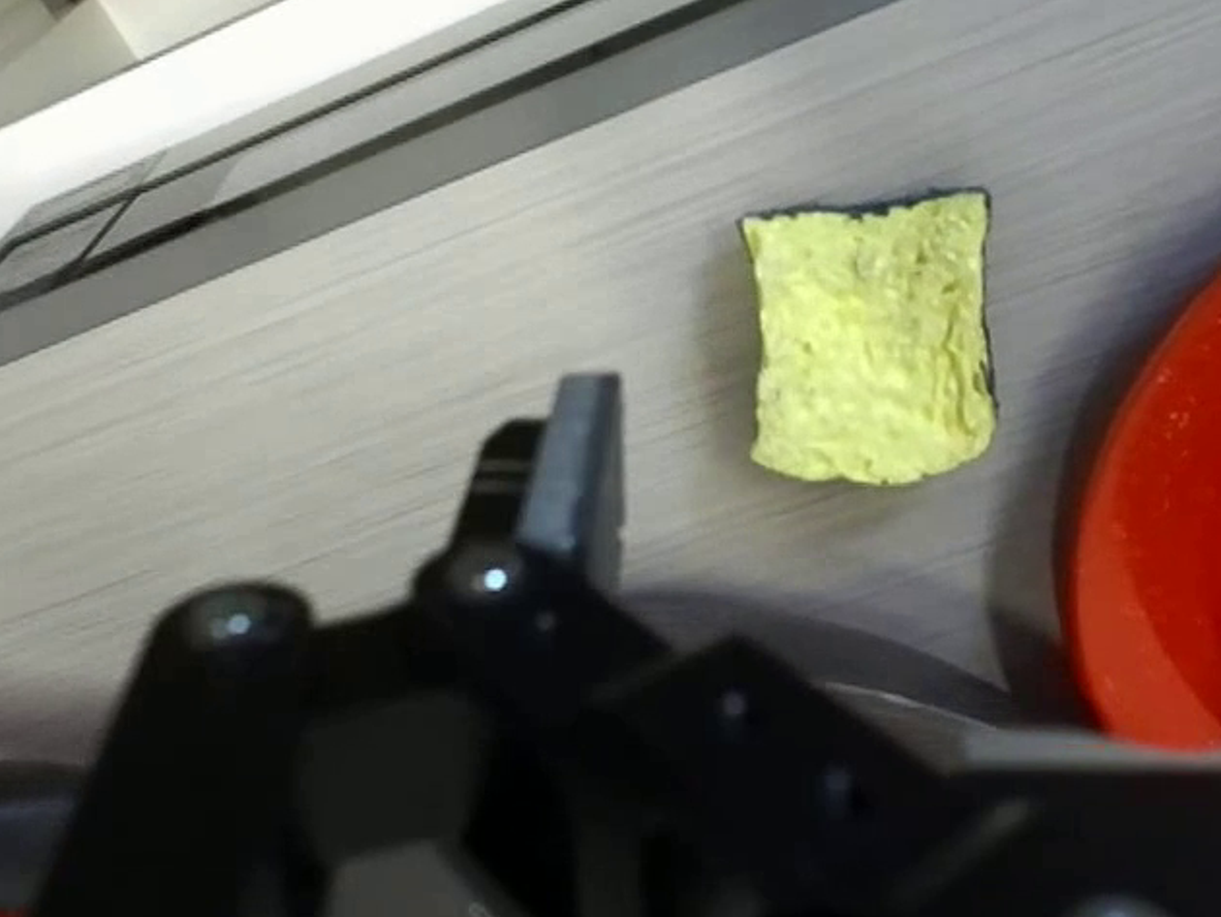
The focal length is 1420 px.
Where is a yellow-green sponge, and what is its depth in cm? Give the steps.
Pixel: (875, 347)
Opposite edges: (865, 208), (876, 483)
Size in the image = √((876 − 865)² + (483 − 208)²) = 275 px
Real size ≈ 6.4 cm
Distance from the camera = focal length × real size ÷ size in the image = 1420 × 6.4 ÷ 275 = 33.0 cm
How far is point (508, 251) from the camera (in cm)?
31.6
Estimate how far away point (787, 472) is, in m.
0.32
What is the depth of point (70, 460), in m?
0.34
